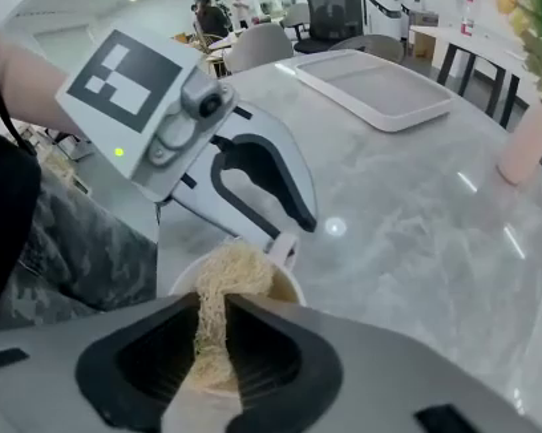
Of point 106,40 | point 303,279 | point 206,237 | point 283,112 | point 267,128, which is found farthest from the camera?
point 283,112

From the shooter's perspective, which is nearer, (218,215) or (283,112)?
(218,215)

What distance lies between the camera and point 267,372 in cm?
7.4

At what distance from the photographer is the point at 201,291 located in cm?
11.0

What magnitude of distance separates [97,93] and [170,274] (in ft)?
0.66

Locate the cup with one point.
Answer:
(292, 282)

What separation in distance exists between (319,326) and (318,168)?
23.7 cm

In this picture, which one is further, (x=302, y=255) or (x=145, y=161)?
(x=302, y=255)

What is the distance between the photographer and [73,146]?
192.2 centimetres

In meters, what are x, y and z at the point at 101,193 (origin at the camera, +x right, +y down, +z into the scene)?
(-1.685, -0.204, 1.545)

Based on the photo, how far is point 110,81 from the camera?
0.07 meters

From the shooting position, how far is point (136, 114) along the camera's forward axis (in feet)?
0.27

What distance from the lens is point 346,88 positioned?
0.37 m

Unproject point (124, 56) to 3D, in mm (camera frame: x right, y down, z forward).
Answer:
(-76, -90, 70)

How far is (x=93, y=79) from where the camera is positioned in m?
0.06

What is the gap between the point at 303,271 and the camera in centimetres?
20.9

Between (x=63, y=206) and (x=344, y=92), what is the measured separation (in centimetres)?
55.6

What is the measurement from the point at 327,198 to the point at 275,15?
17.575 ft
